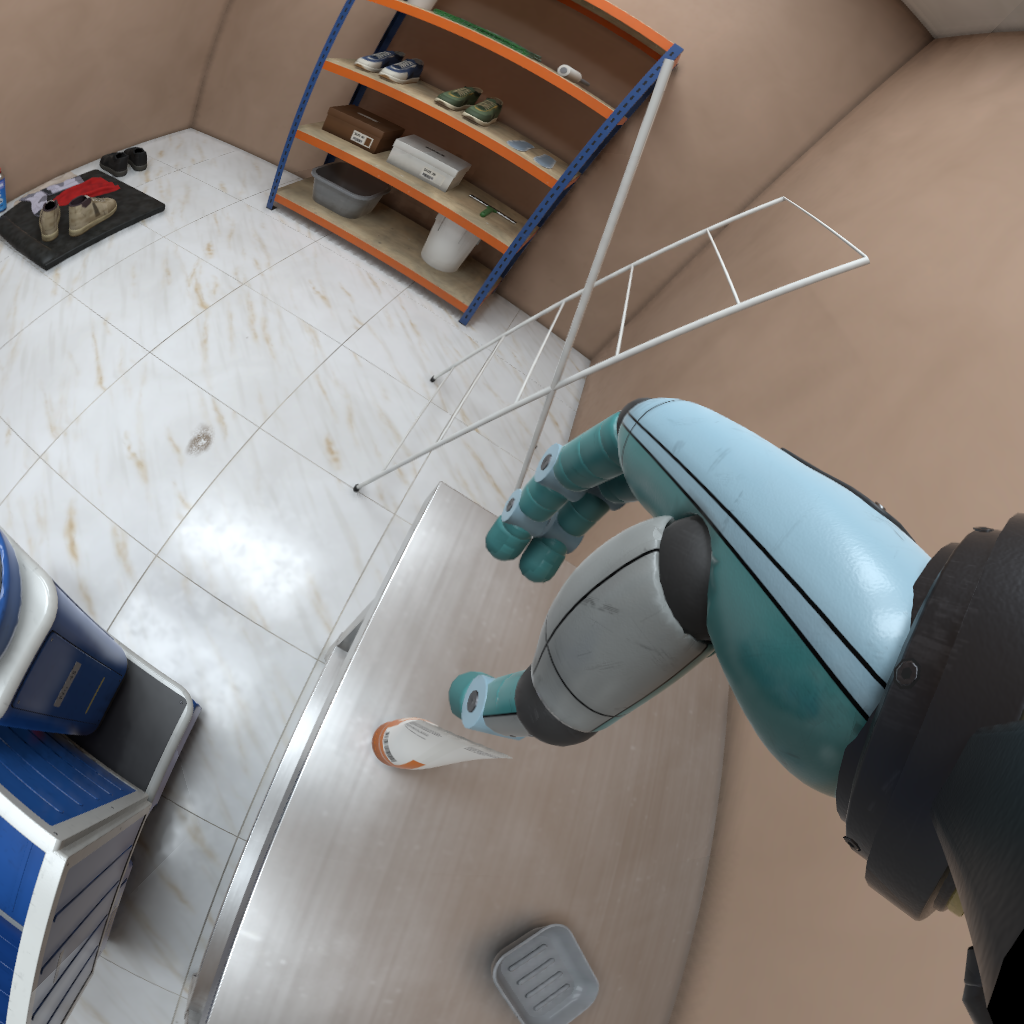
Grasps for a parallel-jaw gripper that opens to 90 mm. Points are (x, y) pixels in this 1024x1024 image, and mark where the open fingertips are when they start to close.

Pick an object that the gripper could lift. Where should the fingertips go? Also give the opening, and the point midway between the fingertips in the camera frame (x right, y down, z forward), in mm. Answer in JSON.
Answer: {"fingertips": [[434, 714], [464, 775]], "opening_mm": 44, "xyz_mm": [-39, 145, 261]}

